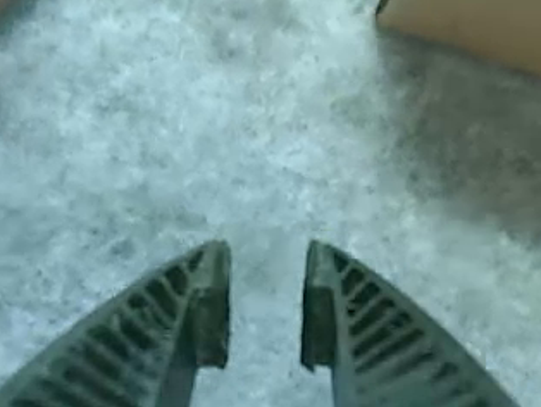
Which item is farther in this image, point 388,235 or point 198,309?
point 388,235

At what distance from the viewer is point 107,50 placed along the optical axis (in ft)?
0.485

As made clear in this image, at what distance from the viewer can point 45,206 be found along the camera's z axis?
143mm

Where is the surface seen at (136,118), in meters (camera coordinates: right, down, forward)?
(-0.025, -0.016, 0.147)

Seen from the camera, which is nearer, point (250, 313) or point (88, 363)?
point (88, 363)

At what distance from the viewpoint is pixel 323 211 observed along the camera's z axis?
0.148 meters

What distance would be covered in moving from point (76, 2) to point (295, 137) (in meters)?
0.050

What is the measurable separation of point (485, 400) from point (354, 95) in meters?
0.074

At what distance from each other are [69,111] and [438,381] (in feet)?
0.278

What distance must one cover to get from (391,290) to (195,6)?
7.1 centimetres

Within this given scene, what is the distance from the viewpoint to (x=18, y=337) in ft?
0.460

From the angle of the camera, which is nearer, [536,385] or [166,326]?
[166,326]

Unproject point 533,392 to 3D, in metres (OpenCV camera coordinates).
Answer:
(0.049, 0.035, 0.150)

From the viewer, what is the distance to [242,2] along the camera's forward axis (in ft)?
0.498

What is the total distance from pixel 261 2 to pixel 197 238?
0.159 ft

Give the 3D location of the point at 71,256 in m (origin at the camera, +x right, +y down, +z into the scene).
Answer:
(-0.036, 0.009, 0.142)

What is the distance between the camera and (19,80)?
0.145 m

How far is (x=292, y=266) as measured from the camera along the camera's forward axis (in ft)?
0.481

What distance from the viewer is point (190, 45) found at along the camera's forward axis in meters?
0.150

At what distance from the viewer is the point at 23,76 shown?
14.5cm

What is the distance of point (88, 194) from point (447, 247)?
68 mm
